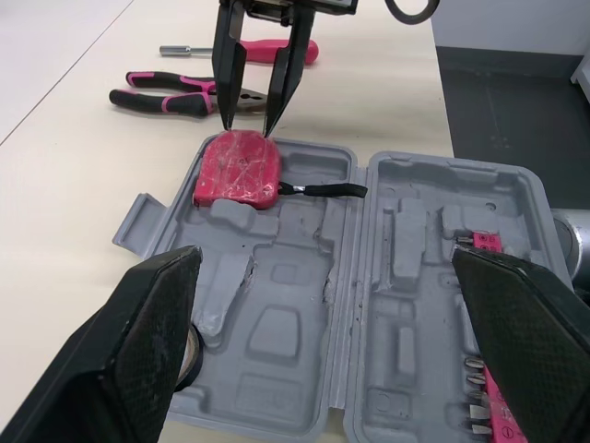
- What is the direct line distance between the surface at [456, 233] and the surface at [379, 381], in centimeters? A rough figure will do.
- 11 centimeters
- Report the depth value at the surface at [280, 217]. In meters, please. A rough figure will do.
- 0.25 meters
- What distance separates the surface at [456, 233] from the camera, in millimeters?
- 233 millimeters
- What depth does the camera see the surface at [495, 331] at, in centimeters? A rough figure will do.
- 8 centimeters
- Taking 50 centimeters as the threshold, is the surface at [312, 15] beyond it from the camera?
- no
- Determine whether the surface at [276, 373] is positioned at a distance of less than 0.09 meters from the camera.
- no
